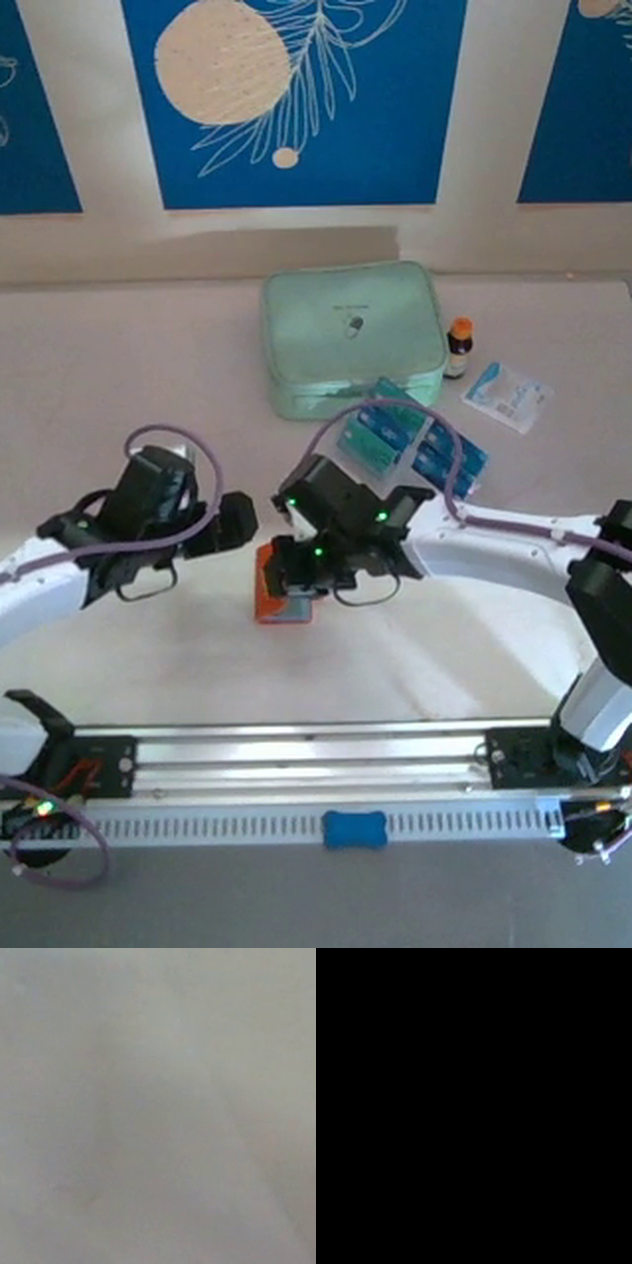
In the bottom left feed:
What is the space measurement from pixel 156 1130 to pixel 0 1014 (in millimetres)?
80

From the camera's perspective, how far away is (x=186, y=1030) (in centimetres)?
17.6

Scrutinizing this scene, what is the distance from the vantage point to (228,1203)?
0.17 metres

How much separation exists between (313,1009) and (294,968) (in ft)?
0.04

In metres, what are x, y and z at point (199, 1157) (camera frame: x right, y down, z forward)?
(0.012, 0.014, 0.178)

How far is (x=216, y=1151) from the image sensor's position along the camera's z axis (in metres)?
0.17

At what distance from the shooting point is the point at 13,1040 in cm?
23.3

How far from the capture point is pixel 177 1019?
0.584ft

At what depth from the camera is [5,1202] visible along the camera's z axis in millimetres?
252

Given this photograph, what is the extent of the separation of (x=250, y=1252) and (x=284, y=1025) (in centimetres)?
6.1

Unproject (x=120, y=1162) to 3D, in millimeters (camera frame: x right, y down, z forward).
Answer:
(-11, 18, 202)

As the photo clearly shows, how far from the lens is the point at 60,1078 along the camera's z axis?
8.57 inches

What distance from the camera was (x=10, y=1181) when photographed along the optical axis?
24.8 cm

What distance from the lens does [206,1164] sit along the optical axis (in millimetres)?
177

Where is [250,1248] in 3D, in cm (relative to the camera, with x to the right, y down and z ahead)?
(2.5, 3.9, 16.9)
